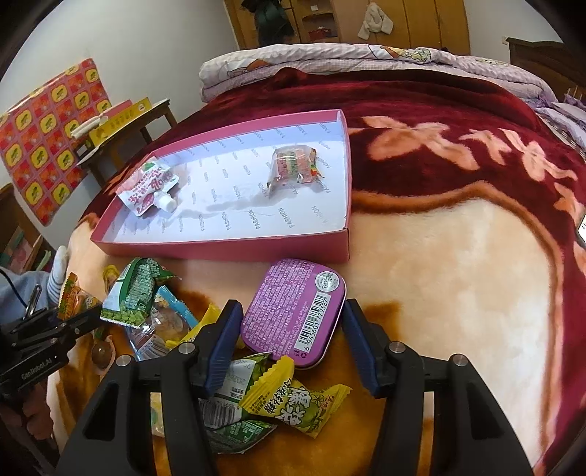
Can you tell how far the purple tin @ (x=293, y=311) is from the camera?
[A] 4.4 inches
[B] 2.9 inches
[A]
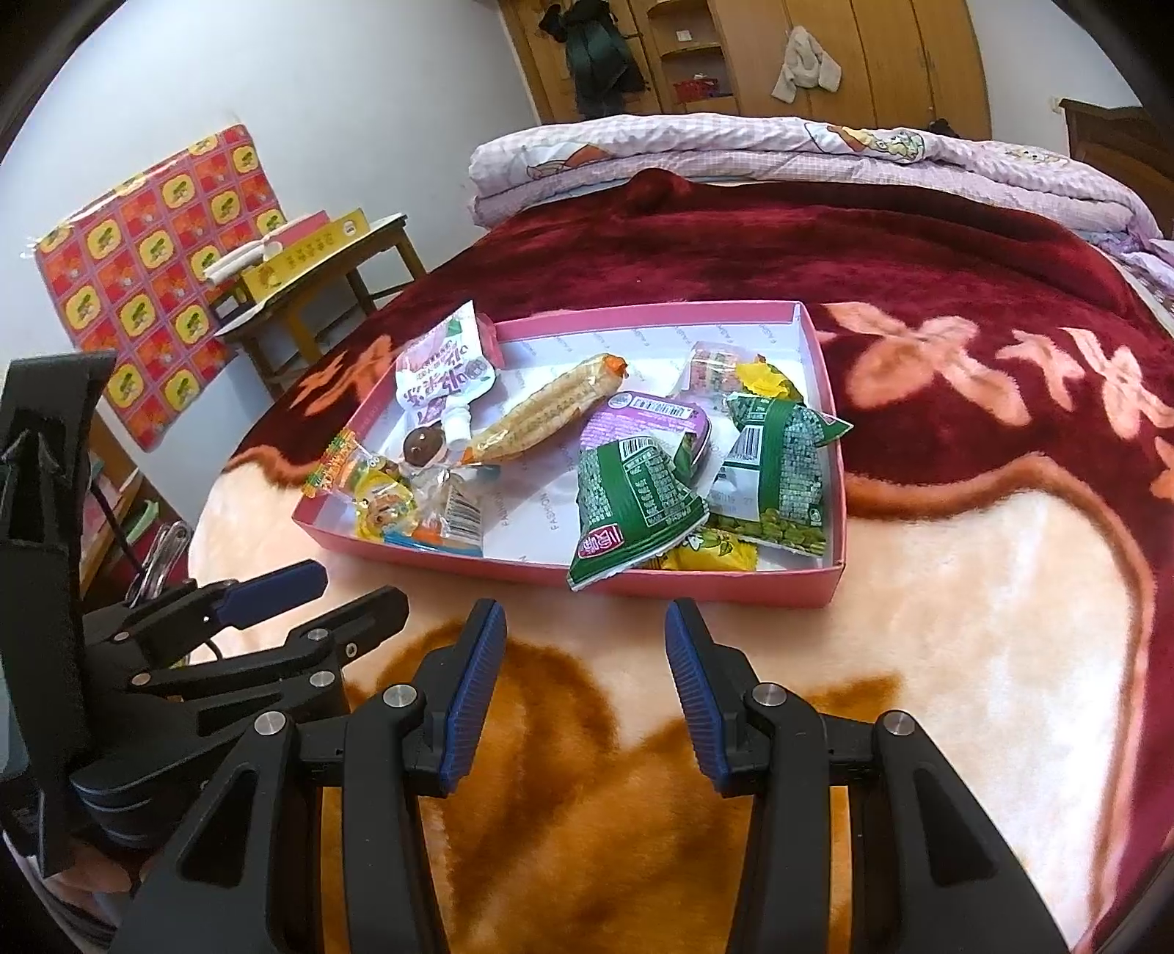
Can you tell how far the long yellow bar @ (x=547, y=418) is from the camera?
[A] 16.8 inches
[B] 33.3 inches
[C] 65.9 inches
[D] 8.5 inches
[D]
